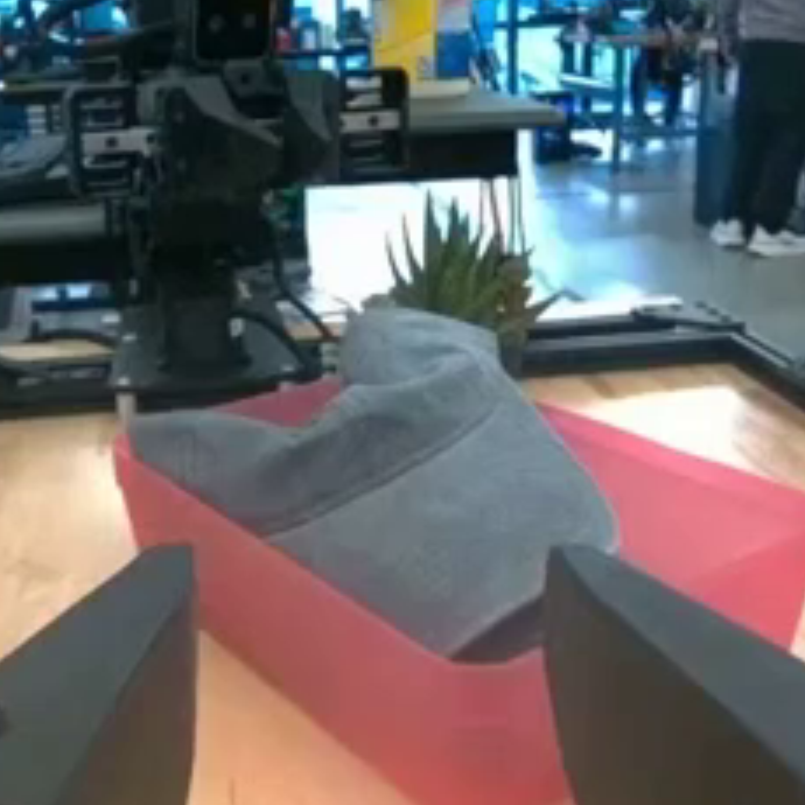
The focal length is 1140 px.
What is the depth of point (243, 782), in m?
0.39
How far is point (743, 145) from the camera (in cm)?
389.4
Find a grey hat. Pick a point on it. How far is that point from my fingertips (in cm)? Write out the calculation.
Where the fingertips would meet: pixel (387, 592), depth ≈ 10.9 cm
Grey hat: pixel (418, 495), depth ≈ 42.6 cm
Forward = object depth - fingertip depth = 42.6 - 10.9 = 31.7 cm
Right of the fingertips ≈ 4.2 cm
Down from the fingertips ≈ 1.8 cm
Straight-line distance = √(forward² + right² + down²) = √(31.7² + 4.2² + 1.8²) = 32.0 cm
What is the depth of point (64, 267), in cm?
106.2
